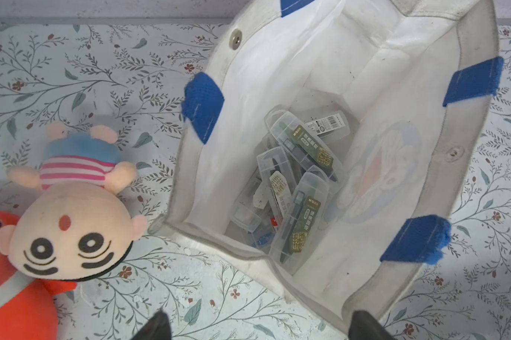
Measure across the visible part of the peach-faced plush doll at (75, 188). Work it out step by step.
Physical size ≈ 16.4 cm
Opposite edges: (69, 280), (79, 133)
Size in pixels = sqrt((79 - 69)^2 + (280 - 133)^2) = 147 px
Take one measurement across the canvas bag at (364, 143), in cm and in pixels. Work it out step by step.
Physical size ≈ 19.9 cm
Opposite edges: (186, 87), (464, 175)
Size in pixels = sqrt((464 - 186)^2 + (175 - 87)^2) = 292 px
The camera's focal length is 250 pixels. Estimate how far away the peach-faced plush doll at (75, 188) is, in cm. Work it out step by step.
Distance from the camera = focal length * physical size / size in pixels = 250 * 16.4 / 147 = 27.9 cm
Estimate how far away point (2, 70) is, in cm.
39.1
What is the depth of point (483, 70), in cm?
20.1
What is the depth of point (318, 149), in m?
0.365
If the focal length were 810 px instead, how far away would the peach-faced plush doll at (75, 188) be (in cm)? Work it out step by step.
Distance from the camera = focal length * physical size / size in pixels = 810 * 16.4 / 147 = 90.4 cm
